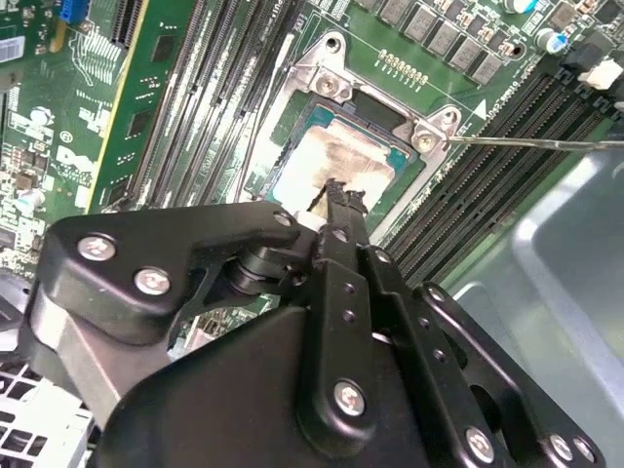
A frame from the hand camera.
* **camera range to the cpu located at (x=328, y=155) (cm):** 16.1
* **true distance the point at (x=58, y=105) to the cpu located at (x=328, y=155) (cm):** 11.3
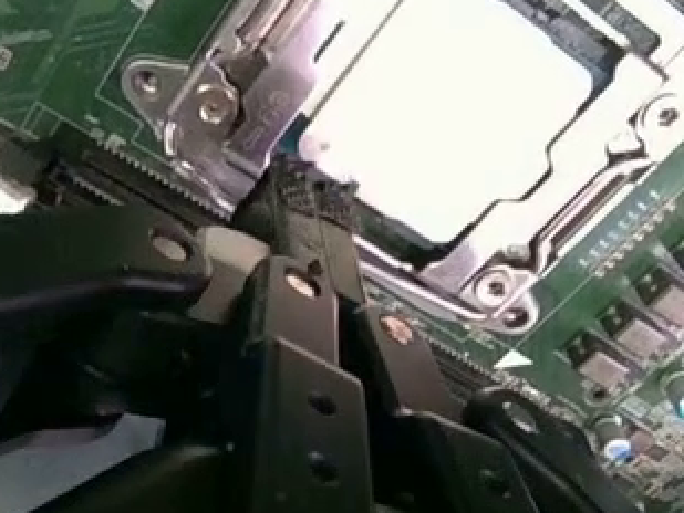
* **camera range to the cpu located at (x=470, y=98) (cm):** 16.3
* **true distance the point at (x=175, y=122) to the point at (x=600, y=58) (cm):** 7.8
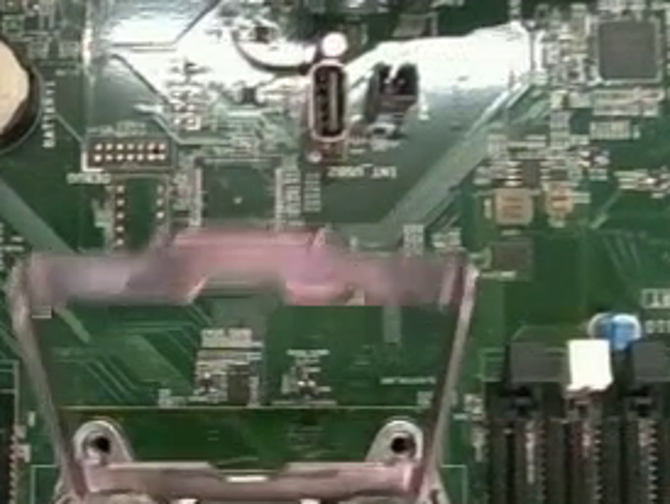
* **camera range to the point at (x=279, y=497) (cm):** 17.1
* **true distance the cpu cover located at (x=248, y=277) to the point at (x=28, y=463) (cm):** 5.3
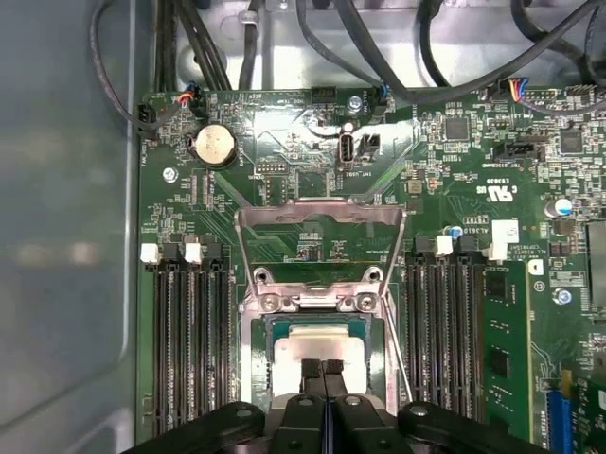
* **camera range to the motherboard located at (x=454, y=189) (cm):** 18.9
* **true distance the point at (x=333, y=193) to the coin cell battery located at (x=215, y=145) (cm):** 6.3
